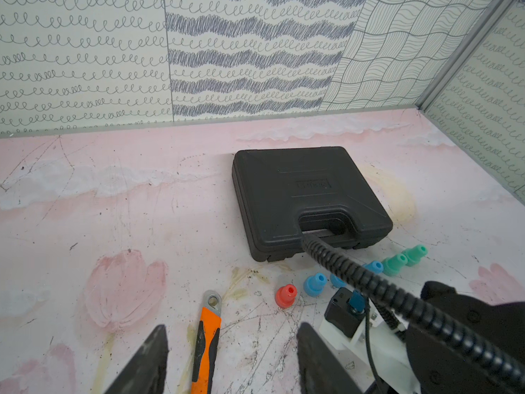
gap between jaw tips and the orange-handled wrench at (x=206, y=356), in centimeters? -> 23.1 centimeters
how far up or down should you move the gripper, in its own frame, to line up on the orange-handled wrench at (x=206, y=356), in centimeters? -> down by 19.7 centimeters
